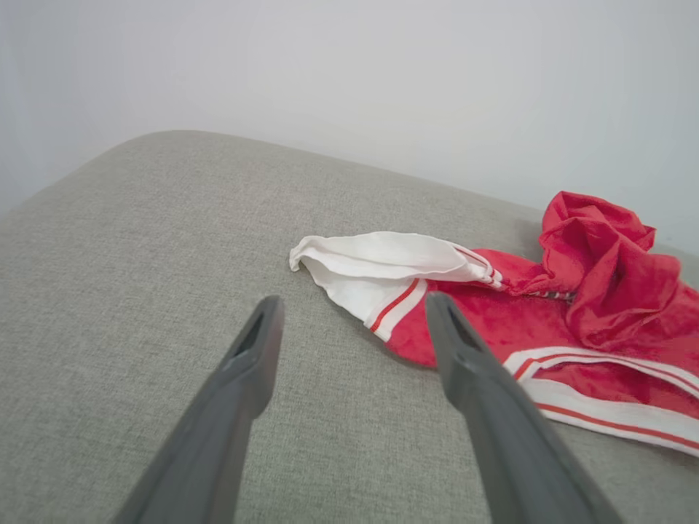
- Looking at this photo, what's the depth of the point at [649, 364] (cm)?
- 22.3 cm
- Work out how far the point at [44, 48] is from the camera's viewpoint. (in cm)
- 52.3 cm
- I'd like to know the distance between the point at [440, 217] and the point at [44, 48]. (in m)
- 0.649 m
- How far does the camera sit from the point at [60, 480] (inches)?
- 6.4 in
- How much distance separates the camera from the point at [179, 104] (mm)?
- 576 mm
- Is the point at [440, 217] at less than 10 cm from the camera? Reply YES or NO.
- NO
